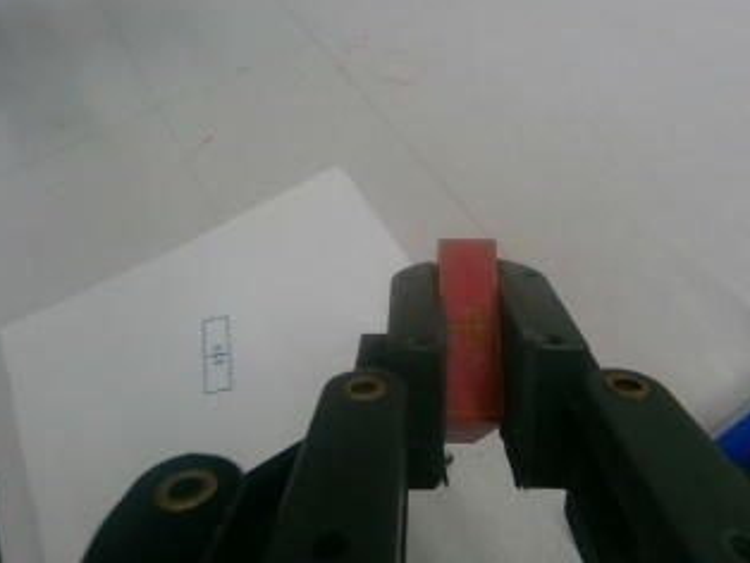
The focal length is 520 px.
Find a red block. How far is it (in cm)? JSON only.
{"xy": [469, 261], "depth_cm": 10.3}
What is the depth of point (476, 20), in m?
0.29
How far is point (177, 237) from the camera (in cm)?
22.5
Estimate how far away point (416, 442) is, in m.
0.08
